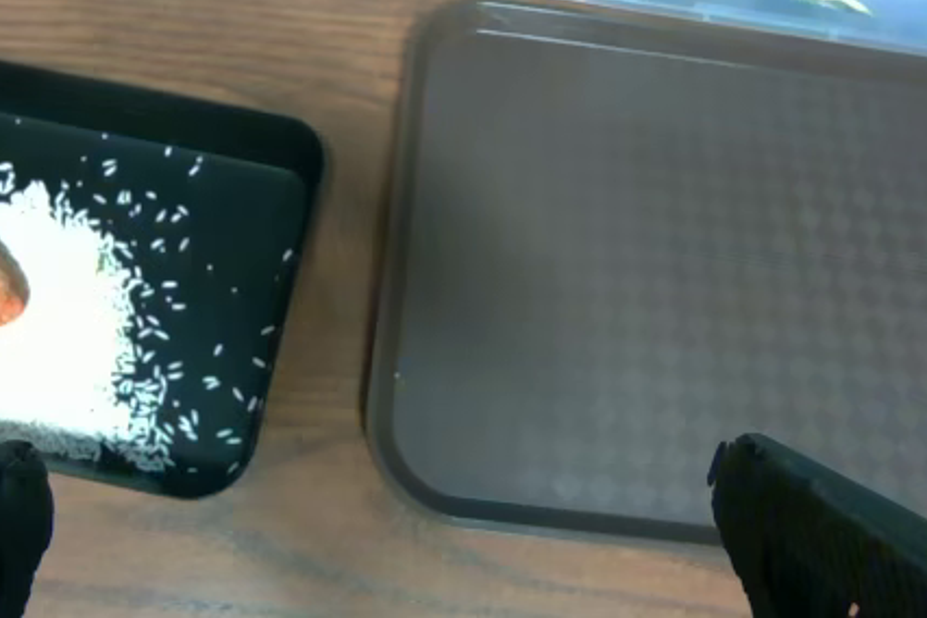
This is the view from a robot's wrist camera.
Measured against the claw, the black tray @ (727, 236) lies right.
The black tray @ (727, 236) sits fifteen inches from the camera.
